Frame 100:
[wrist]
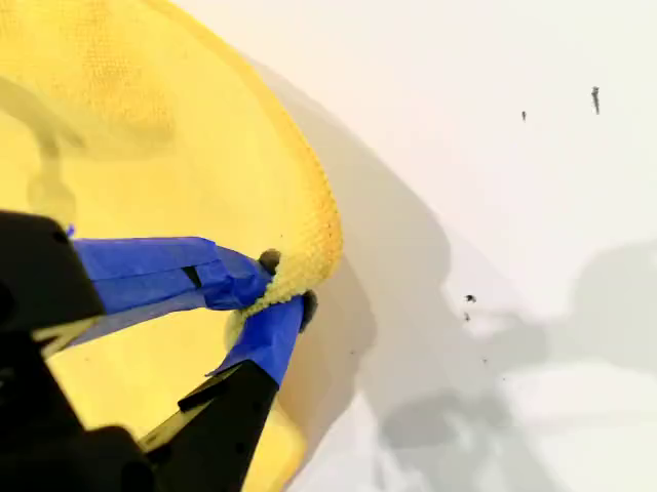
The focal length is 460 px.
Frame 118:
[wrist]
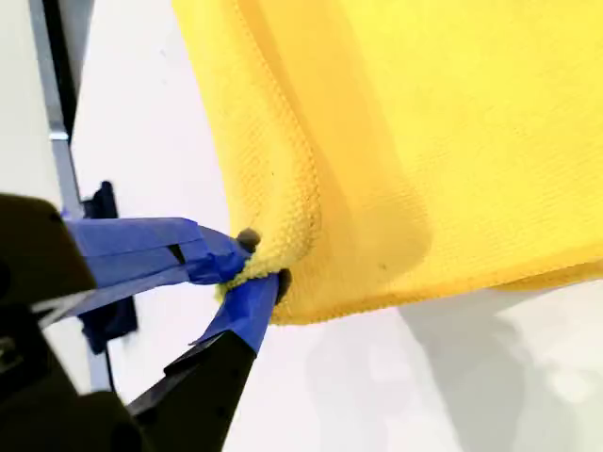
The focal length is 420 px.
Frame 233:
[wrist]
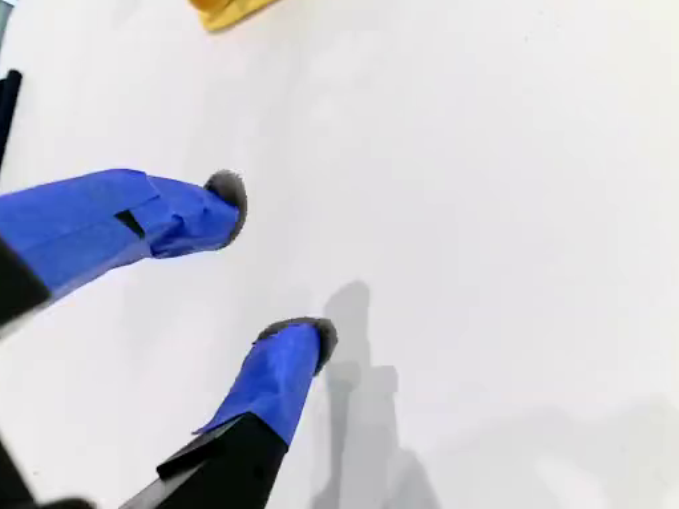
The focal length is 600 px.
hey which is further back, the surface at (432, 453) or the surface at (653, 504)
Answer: surface at (432, 453)
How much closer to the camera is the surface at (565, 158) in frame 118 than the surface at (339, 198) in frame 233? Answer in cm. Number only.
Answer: 7.1
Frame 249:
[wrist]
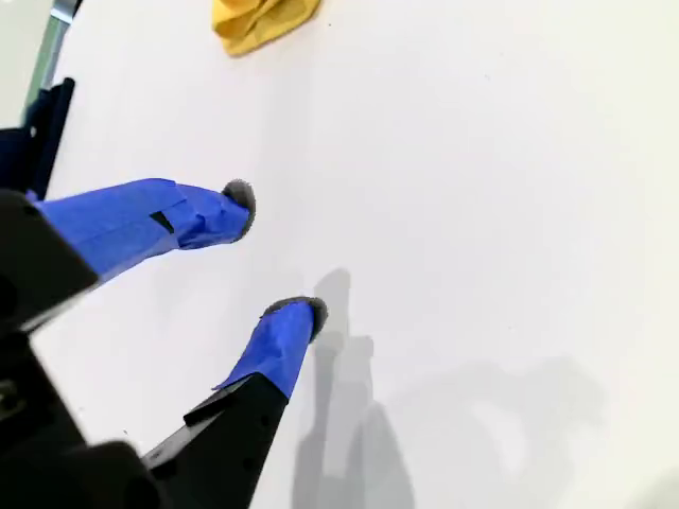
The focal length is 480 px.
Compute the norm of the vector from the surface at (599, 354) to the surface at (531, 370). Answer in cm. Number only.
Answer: 1.7
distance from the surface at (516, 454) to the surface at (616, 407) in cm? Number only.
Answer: 2.8
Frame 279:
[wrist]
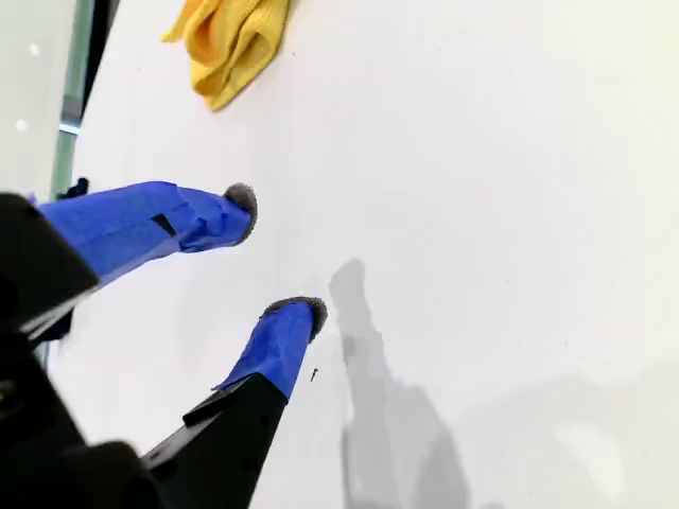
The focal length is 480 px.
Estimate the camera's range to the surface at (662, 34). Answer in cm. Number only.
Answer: 10.1
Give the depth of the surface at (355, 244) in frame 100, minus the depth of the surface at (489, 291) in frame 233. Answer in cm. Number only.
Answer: 5.4
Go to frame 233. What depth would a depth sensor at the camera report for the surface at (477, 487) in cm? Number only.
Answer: 13.9
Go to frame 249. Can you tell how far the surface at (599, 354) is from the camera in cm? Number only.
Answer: 11.7
